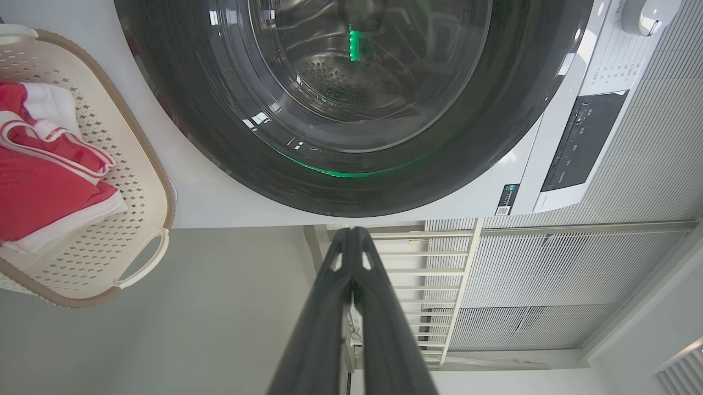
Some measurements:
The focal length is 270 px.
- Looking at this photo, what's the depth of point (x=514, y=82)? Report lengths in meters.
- The depth is 0.313 meters.
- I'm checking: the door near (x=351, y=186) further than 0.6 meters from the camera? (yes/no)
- no
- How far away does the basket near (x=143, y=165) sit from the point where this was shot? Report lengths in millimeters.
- Roughly 416 millimeters from the viewpoint.
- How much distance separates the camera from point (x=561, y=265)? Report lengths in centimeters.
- I'd estimate 184.5 centimeters.
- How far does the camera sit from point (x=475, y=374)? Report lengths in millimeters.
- I'd say 2333 millimeters.
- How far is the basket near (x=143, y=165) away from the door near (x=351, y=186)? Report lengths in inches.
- ~13.2 inches
